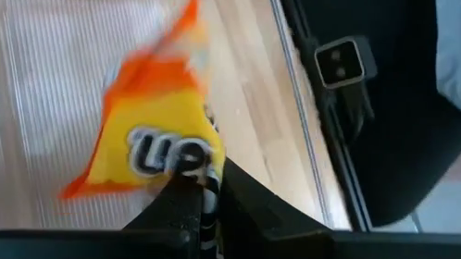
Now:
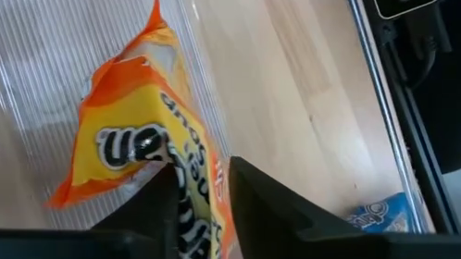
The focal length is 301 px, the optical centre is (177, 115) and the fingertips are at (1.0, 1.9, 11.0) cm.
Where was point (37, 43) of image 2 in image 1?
[49, 71]
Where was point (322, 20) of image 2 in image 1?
[278, 82]
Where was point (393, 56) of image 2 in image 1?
[334, 118]
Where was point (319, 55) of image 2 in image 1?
[275, 110]
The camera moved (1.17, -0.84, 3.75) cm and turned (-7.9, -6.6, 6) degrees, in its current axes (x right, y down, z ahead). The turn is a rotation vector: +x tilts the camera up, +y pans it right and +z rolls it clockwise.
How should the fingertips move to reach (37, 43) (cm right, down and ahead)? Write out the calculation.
Match in image 1: (49, 71)
Lens distortion: small
Corrected for the turn = (49, 71) rotated by (7.9, 6.6, -6) degrees = (79, 42)
Shift in x = 79 - 37 = 42 px
Pixels from centre = 79 - 177 = -98 px
Depth = (focal length * move right - pixels from centre * move ahead) / shift = (301 * 1.17 - (-98) * 3.75) / 42 = (352.17 - (-367.5)) / 42 = 719.67 / 42 = 17.1 cm
Right of the camera = (x - centre x) * depth / focal length = (37 - 177) * 17.1 / 301 = -8.0 cm
Down from the camera = (y - centre y) * depth / focal length = (43 - 115) * 17.1 / 301 = -4.1 cm
From the fingertips = (right, down, depth) - fingertips = (-8.0, -4.1, 17.1) - (1.0, 1.9, 11.0) = (-9.0, -6.0, 6.1) cm
If I closed now, would that point be between the fingertips? no
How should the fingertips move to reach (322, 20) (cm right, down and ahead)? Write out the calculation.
Match in image 1: (278, 82)
Lens distortion: small
Corrected for the turn = (278, 82) rotated by (7.9, 6.6, -6) degrees = (315, 23)
Shift in x = 315 - 322 = -7 px, too small to triangulate
Estimated depth ~ 25.0 cm
Right of the camera ~ 12.2 cm
Down from the camera ~ -8.0 cm
From the fingertips = (right, down, depth) - fingertips = (12.2, -8.0, 25.0) - (1.0, 1.9, 11.0) = (11.2, -9.9, 14.0) cm
If I closed now, would that point be between the fingertips? no
